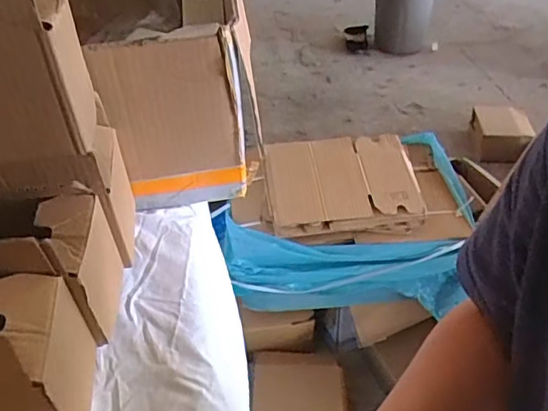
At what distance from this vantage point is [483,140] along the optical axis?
67.28 inches

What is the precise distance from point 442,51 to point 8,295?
7.421 ft

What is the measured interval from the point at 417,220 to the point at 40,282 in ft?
2.249

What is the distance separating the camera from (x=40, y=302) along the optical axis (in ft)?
1.292

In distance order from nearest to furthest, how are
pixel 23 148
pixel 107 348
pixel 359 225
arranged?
pixel 23 148
pixel 107 348
pixel 359 225

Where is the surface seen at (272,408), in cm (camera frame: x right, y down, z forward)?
(-0.4, 41.7, 111.7)

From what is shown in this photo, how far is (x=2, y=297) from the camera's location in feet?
1.261

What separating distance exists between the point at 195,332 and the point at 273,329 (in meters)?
0.585

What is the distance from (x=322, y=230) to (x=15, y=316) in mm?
605

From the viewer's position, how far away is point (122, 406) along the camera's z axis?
0.476 metres

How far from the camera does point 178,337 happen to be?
0.528 meters

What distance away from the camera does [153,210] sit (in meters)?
0.662

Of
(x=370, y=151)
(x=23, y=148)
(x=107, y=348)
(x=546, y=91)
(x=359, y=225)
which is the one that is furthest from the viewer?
(x=546, y=91)

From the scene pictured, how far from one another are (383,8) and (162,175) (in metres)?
2.071

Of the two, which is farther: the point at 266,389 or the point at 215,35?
the point at 266,389

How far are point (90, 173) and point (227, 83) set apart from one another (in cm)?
17.6

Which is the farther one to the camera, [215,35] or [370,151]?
[370,151]

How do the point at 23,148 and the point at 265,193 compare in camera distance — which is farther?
the point at 265,193

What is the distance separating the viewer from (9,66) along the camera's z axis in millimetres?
393

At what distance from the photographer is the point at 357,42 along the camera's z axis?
2.465m

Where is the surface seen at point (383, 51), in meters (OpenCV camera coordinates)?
(0.479, -0.675, 2.379)

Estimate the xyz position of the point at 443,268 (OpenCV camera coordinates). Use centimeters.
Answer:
(29.4, 10.9, 94.4)

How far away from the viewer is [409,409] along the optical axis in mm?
320
